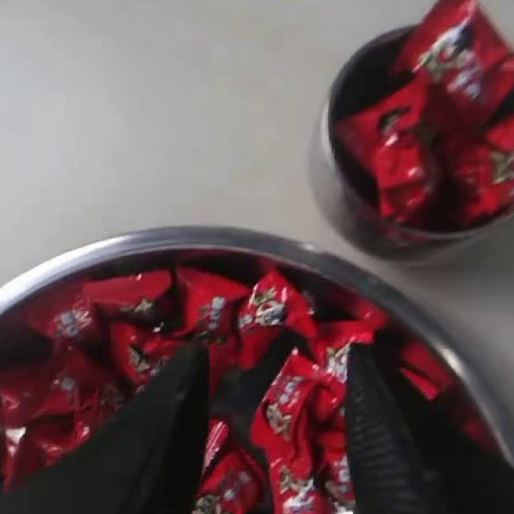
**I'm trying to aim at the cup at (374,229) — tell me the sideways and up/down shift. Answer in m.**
Shift it 0.029 metres to the right and 0.015 metres up.

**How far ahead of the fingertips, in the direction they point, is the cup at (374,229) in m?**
0.056 metres from the fingertips.

